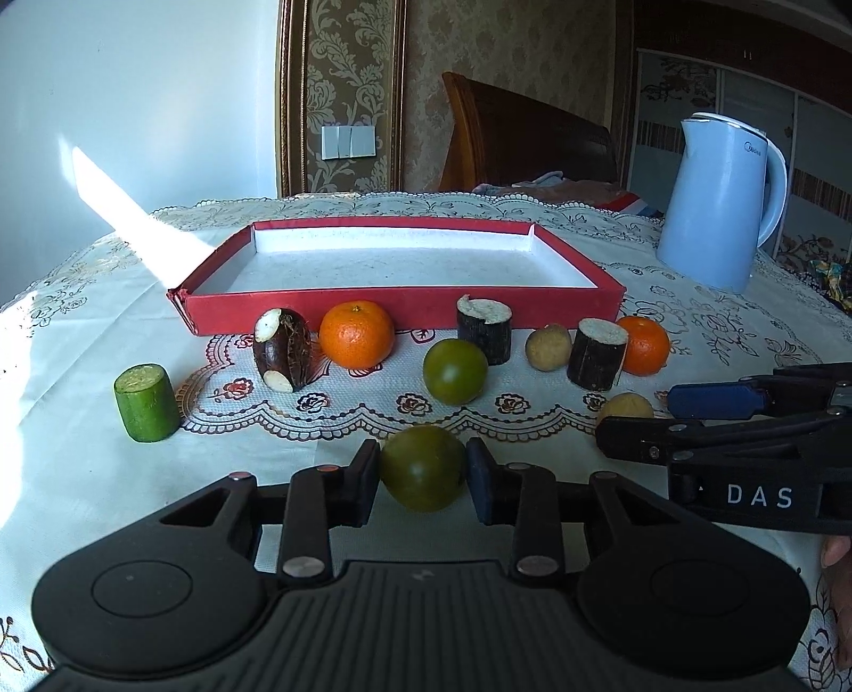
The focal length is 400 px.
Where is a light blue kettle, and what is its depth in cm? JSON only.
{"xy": [717, 222], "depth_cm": 38.6}
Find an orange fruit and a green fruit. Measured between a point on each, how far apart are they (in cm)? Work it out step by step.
Orange fruit: at (356, 332), depth ~ 21.4 cm
Green fruit: at (453, 363), depth ~ 19.5 cm
Difference across the image ~ 5.3 cm
Depth difference = 21.4 - 19.5 = 1.9 cm
Straight-line distance = sqrt(difference across the image**2 + depth difference**2) = sqrt(5.3**2 + 1.9**2) = 5.6 cm
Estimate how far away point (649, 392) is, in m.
0.22
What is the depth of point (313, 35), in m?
0.71
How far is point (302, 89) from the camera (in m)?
0.76
